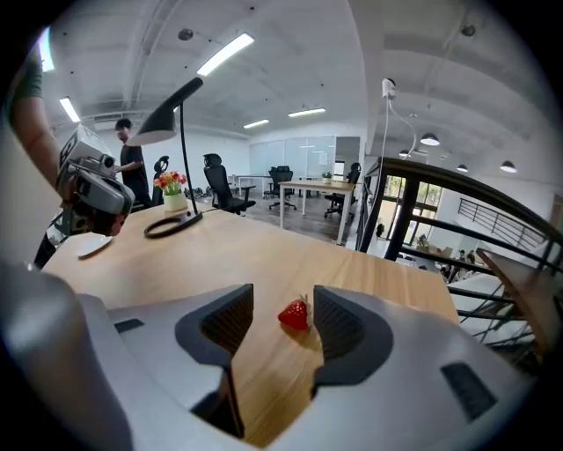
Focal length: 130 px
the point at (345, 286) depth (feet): 0.6
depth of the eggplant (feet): not found
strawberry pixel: (293, 314)
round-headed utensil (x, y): not in view
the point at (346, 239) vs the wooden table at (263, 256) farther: point at (346, 239)
